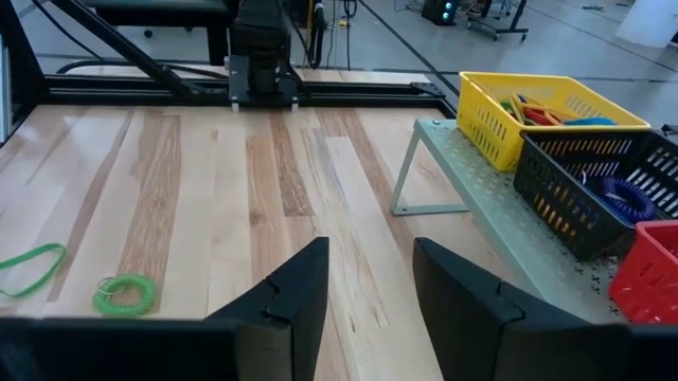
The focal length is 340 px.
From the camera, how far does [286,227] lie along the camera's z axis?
42.7 centimetres

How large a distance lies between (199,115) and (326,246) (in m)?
0.568

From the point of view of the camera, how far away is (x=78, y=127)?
52.4 centimetres

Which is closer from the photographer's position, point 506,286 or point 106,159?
point 506,286

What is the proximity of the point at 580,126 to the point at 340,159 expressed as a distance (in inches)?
12.91

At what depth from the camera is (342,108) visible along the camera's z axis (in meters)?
0.686

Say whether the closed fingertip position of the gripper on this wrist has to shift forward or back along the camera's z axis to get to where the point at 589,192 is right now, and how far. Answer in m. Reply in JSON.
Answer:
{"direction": "forward", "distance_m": 0.123}

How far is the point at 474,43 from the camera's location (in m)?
4.241

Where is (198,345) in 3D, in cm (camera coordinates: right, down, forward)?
(-1.4, 1.6, 3.5)

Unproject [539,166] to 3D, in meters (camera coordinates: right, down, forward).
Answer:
(0.156, -0.020, 0.267)

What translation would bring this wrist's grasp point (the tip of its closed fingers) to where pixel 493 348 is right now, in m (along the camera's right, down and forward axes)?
(0.017, 0.009, -0.049)

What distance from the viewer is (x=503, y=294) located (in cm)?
6.7

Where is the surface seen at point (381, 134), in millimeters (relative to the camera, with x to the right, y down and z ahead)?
(77, -104, 627)

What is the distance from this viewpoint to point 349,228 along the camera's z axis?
440mm

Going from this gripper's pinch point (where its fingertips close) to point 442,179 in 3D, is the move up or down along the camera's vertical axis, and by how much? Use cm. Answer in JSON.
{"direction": "up", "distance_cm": 3.8}

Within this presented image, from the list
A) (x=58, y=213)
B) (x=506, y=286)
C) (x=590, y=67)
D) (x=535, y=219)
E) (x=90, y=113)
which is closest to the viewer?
(x=506, y=286)

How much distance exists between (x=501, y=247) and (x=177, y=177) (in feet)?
1.338

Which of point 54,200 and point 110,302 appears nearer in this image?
point 110,302

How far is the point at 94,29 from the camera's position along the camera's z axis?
19.90 inches

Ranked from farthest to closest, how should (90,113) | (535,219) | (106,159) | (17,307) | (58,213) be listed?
(90,113) > (106,159) > (58,213) > (17,307) > (535,219)

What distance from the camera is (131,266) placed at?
1.168 ft

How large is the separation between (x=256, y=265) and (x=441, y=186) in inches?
11.99

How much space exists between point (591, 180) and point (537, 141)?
0.092 m

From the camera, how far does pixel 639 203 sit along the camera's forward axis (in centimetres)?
30.6

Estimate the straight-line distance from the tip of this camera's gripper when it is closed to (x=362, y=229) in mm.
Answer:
334

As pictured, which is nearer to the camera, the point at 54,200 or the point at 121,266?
the point at 121,266

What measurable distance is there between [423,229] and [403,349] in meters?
0.171
